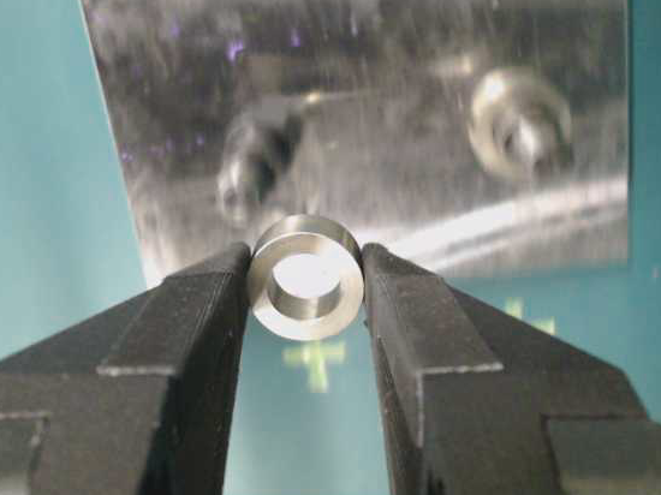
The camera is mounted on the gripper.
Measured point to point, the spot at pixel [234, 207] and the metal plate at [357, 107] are 2.5in apart.
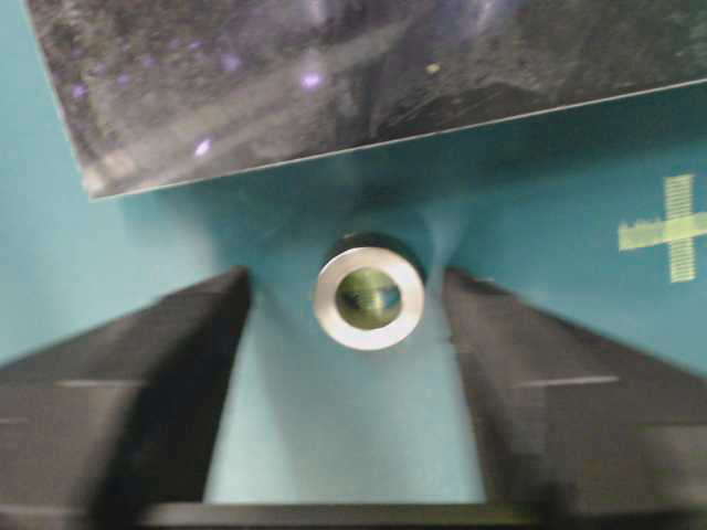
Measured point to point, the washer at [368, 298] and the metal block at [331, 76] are 2.3in apart.
